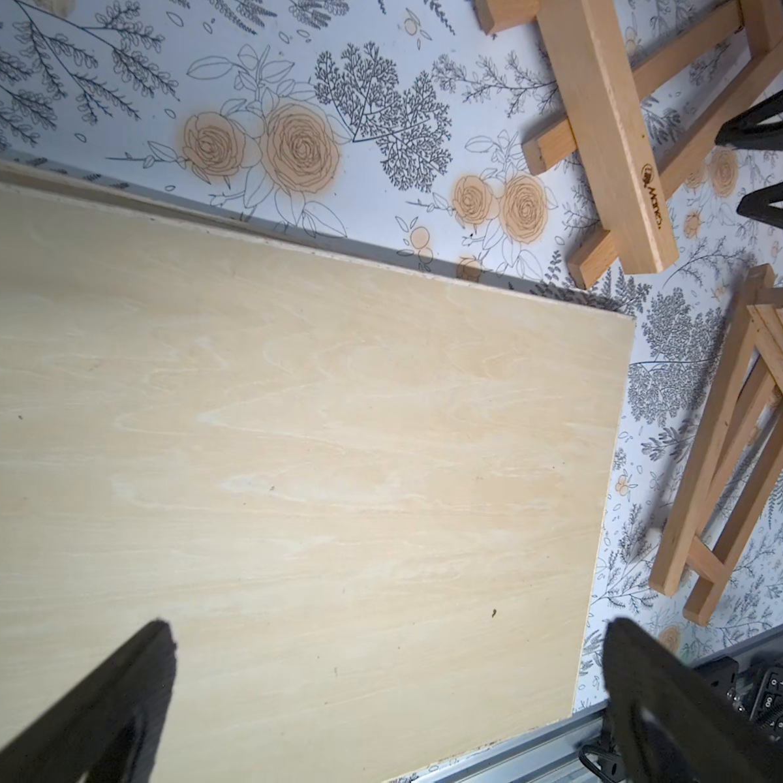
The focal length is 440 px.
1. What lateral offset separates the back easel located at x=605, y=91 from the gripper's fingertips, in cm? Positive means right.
12.3
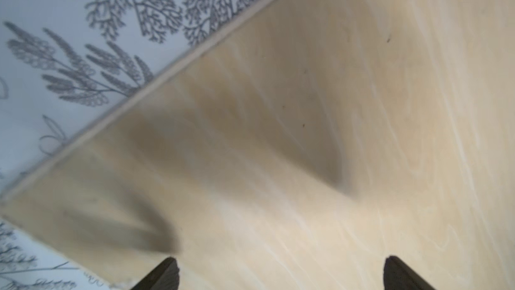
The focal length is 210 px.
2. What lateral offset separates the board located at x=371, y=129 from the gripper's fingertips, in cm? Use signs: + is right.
4.8
